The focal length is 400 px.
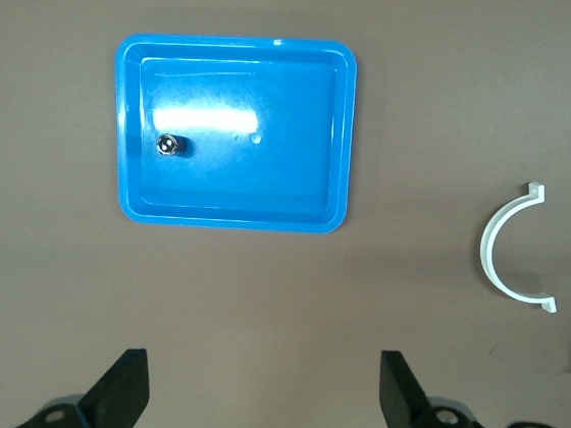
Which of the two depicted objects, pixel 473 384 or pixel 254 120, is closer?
pixel 254 120

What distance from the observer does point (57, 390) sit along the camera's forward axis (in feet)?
2.21

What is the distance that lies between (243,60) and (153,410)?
0.59 metres

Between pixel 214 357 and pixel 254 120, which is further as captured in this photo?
pixel 214 357

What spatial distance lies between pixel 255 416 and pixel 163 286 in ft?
0.89

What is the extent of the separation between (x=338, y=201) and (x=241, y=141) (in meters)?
0.17

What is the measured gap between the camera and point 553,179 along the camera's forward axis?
573 mm

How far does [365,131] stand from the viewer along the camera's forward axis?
0.58 m

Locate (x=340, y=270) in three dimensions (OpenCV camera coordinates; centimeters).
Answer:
(8.5, 8.8, 61.2)

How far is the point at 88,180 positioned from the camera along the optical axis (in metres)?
0.61

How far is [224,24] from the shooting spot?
1.850 feet

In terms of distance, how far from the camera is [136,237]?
0.62m

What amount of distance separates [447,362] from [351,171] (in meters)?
0.35

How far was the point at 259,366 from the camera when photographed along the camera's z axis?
0.65m

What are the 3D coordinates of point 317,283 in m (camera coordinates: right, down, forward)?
(0.051, 0.110, 0.617)

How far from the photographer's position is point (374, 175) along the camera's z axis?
0.59 meters

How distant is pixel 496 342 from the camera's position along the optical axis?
2.030 ft

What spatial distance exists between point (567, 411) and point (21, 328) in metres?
0.92

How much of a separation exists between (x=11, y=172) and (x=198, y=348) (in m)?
0.40

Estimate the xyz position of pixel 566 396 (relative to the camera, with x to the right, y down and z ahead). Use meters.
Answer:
(0.459, 0.299, 0.629)

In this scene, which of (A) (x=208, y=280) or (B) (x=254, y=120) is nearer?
(B) (x=254, y=120)
